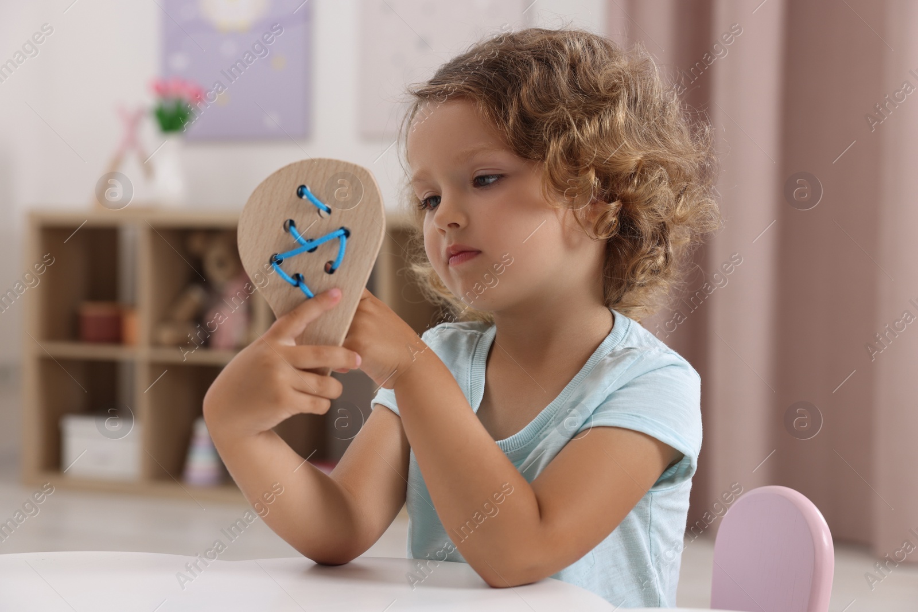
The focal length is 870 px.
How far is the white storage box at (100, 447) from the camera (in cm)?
256.4
